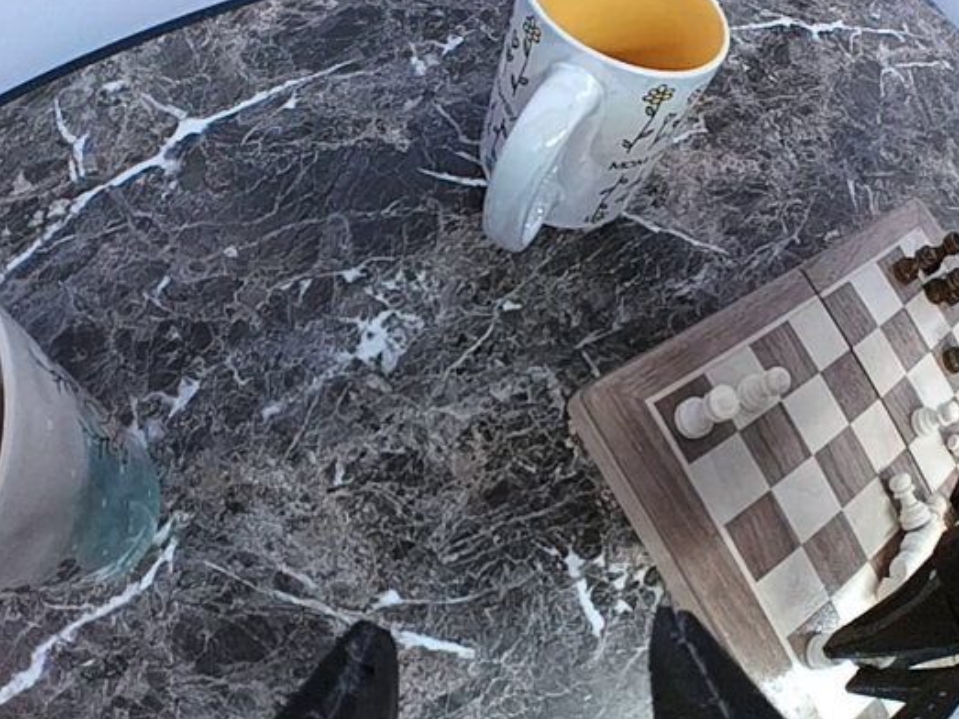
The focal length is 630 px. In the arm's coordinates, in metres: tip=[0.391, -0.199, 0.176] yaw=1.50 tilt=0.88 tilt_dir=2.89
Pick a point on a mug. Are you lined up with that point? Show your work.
Mug: pixel (618, 39)
Spot straight below the gripper: (441, 611)
Offset right in the picture ≈ 0.066 m
Offset up in the picture ≈ 0.241 m
Picture right, in the arm's axes = (cos(yaw), sin(yaw)) = (cos(1.50), sin(1.50)) = (0.071, 0.997)
Picture up, in the arm's axes = (-sin(yaw), cos(yaw)) = (-0.997, 0.071)
Move = offset right × picture right + offset up × picture up = 0.066 × (0.071, 0.997) + 0.241 × (-0.997, 0.071) = (-0.236, 0.083) m
Goal = tip + move = (0.391, -0.199) + (-0.236, 0.083) = (0.155, -0.116) m
Distance to move = √((-0.236)² + 0.083²) = 0.250 m
Lined up (within 0.02 m)? 0.250 ≥ 0.02, so no
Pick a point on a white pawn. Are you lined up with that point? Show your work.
White pawn: pixel (699, 411)
Spot straight below the gripper: (441, 611)
Offset right in the picture ≈ 0.101 m
Offset up in the picture ≈ 0.077 m
Picture right, in the arm's axes = (cos(yaw), sin(yaw)) = (cos(1.50), sin(1.50)) = (0.071, 0.997)
Picture up, in the arm's axes = (-sin(yaw), cos(yaw)) = (-0.997, 0.071)
Move = offset right × picture right + offset up × picture up = 0.101 × (0.071, 0.997) + 0.077 × (-0.997, 0.071) = (-0.070, 0.106) m
Goal = tip + move = (0.391, -0.199) + (-0.070, 0.106) = (0.321, -0.093) m
Distance to move = √((-0.070)² + 0.106²) = 0.127 m
Lined up (within 0.02 m)? 0.127 ≥ 0.02, so no
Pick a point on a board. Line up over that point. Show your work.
Board: pixel (765, 519)
Spot straight below the gripper: (441, 611)
Offset right in the picture ≈ 0.138 m
Offset up in the picture ≈ 0.033 m
Picture right, in the arm's axes = (cos(yaw), sin(yaw)) = (cos(1.50), sin(1.50)) = (0.071, 0.997)
Picture up, in the arm's axes = (-sin(yaw), cos(yaw)) = (-0.997, 0.071)
Move = offset right × picture right + offset up × picture up = 0.138 × (0.071, 0.997) + 0.033 × (-0.997, 0.071) = (-0.023, 0.140) m
Goal = tip + move = (0.391, -0.199) + (-0.023, 0.140) = (0.368, -0.059) m
Distance to move = √((-0.023)² + 0.140²) = 0.142 m
Lined up already (within 0.02 m)? 0.142 ≥ 0.02, so no
